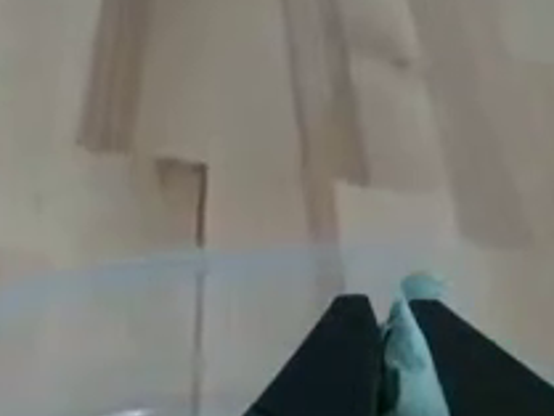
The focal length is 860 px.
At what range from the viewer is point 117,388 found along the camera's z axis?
0.236m

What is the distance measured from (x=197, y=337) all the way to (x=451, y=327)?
6.36 inches

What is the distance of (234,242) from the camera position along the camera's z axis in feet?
0.906

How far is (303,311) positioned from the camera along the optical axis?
26.6cm

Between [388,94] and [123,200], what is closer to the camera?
[123,200]

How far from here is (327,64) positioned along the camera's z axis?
0.346 meters

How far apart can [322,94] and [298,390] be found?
0.857ft

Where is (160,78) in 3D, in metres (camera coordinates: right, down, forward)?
(-0.043, -0.048, 0.318)

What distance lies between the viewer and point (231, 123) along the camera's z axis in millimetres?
312

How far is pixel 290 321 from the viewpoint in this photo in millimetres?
262

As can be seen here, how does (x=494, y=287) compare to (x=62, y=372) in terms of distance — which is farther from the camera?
(x=494, y=287)

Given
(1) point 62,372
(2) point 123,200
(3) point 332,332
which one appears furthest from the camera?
(2) point 123,200

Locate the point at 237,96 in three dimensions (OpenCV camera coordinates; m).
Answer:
(-0.014, -0.042, 0.321)

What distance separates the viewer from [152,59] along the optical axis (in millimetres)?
324

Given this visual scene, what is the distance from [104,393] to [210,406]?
0.095 ft

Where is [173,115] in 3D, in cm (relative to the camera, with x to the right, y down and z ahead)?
(-3.6, -3.3, 30.7)

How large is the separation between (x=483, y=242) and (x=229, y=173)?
0.093 metres

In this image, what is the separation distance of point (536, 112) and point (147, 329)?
196 millimetres

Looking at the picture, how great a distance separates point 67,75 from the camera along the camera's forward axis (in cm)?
30.8

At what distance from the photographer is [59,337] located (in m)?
0.241

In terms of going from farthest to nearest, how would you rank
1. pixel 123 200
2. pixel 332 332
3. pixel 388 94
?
pixel 388 94
pixel 123 200
pixel 332 332

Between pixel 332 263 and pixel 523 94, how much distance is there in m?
0.138
